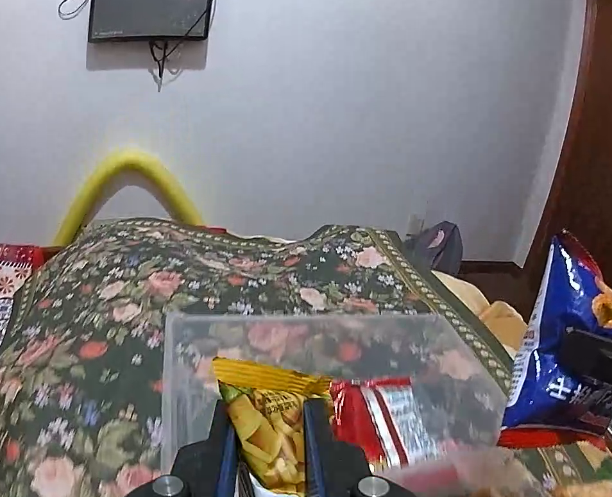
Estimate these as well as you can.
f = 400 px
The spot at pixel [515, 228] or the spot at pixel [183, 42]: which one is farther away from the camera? The spot at pixel [515, 228]
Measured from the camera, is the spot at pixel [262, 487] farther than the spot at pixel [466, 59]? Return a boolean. False
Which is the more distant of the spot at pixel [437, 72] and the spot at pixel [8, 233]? The spot at pixel [437, 72]
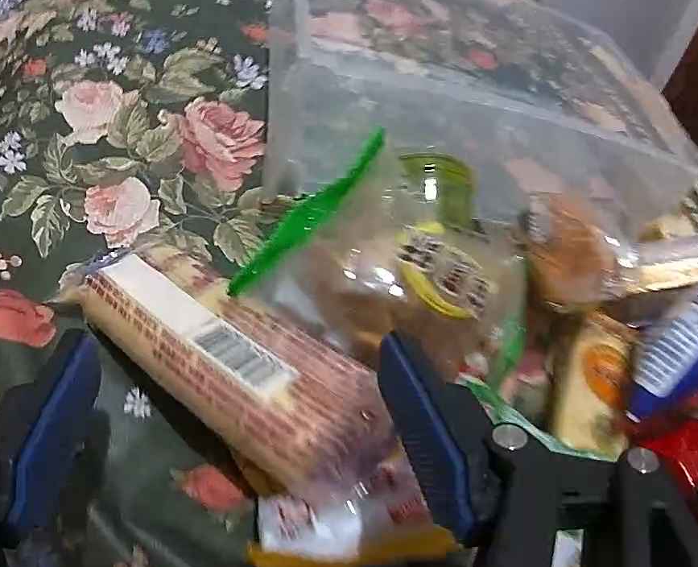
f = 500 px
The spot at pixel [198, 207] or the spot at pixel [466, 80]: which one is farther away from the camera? The spot at pixel [466, 80]
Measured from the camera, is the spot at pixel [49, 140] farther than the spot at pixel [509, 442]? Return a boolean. True
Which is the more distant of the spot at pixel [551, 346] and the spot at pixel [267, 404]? The spot at pixel [551, 346]
